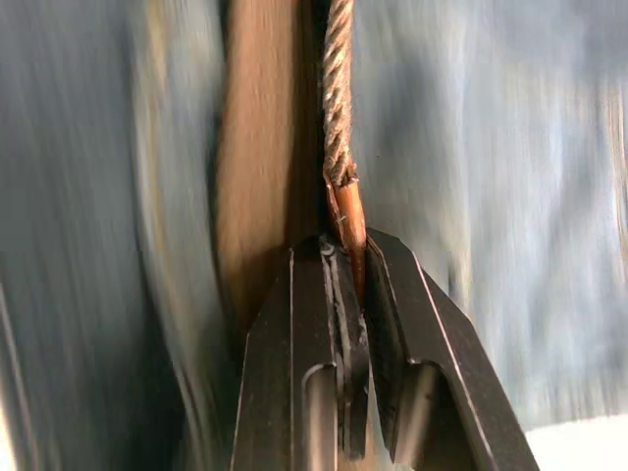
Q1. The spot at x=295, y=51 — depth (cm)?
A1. The depth is 8.8 cm.

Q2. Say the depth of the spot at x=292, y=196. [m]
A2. Depth: 0.087 m.

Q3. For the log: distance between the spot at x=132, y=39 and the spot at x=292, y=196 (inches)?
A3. approx 1.7 in

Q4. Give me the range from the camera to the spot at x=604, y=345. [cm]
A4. Somewhere near 18.0 cm.

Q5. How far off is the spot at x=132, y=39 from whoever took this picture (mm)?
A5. 73 mm from the camera.

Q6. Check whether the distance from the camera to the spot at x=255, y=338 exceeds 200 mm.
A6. No

